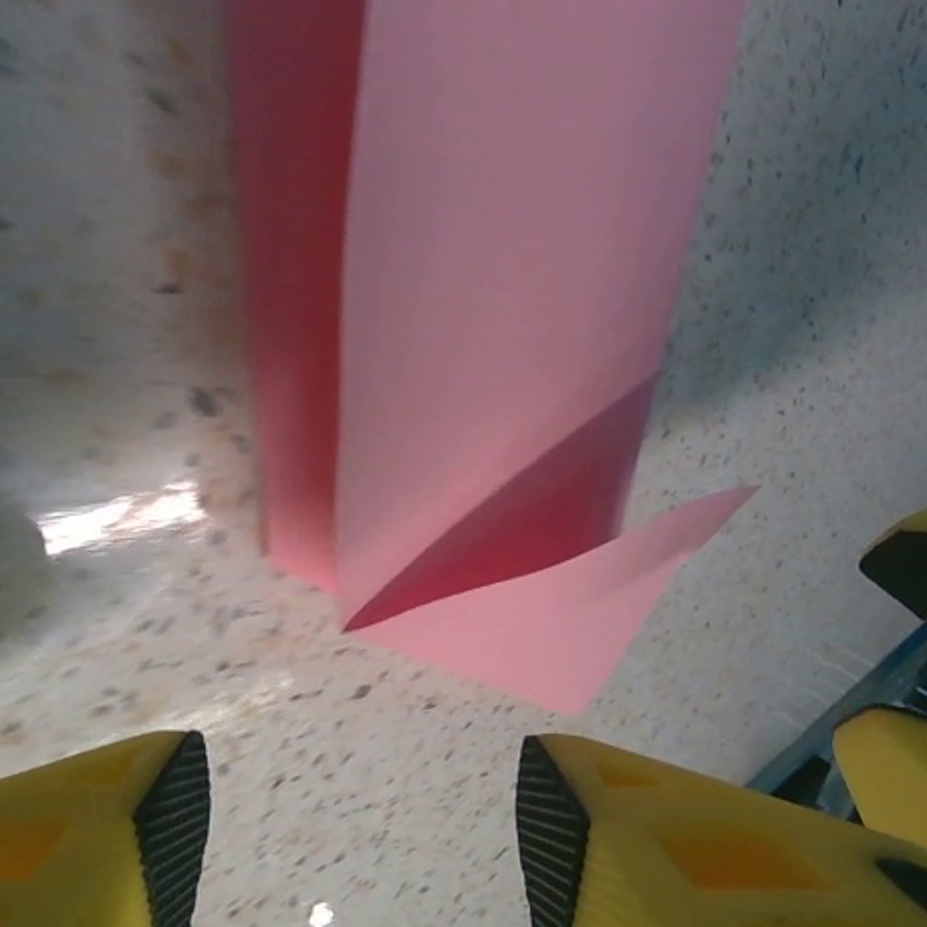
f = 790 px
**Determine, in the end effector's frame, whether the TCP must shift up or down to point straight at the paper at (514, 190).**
up

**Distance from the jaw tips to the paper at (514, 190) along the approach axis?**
6.5 cm

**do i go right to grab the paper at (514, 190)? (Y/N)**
Y

